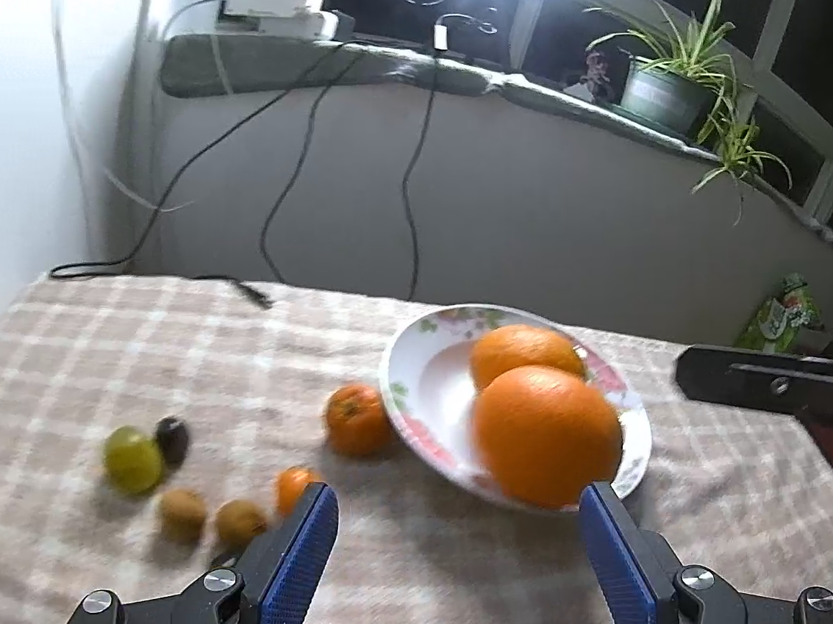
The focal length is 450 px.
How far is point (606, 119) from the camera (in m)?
0.544
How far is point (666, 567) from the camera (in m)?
0.081
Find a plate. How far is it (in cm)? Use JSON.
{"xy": [420, 391], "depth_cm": 28.0}
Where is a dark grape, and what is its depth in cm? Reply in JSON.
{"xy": [174, 439], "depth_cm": 20.7}
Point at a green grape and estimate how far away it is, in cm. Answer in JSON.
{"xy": [131, 458], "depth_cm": 18.0}
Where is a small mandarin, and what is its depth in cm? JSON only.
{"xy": [358, 429], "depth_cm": 23.4}
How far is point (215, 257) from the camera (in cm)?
57.2
